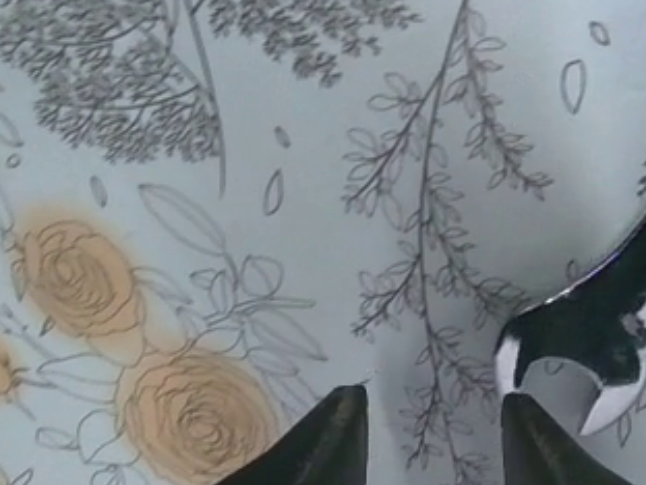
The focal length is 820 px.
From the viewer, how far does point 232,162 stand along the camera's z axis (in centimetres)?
15.9

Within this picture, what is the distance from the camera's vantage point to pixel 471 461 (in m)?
0.166

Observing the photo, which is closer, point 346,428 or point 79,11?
point 346,428

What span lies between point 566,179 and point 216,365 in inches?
3.32

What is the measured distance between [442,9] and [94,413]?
121 millimetres

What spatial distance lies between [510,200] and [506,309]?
2.2 cm

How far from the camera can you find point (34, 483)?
20.9cm

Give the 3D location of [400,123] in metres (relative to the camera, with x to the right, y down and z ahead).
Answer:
(0.014, -0.021, 0.146)

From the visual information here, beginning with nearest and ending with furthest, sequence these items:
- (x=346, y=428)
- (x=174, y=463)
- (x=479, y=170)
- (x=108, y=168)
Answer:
(x=346, y=428)
(x=479, y=170)
(x=108, y=168)
(x=174, y=463)

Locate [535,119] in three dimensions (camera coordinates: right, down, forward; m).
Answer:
(0.036, -0.021, 0.138)

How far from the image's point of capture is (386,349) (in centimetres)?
16.3

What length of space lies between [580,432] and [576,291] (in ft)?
0.102

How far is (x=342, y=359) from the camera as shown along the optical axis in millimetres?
167

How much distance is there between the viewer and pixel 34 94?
168mm

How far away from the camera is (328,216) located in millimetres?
157

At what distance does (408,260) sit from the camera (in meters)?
0.155

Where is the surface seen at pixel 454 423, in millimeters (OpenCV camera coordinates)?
(27, 37, 164)

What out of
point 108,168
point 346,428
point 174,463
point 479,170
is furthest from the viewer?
point 174,463

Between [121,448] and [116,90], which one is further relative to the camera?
[121,448]

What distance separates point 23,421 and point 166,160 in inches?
3.17

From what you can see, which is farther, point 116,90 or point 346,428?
point 116,90

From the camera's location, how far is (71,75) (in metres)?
0.164

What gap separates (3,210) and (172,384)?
5.0cm
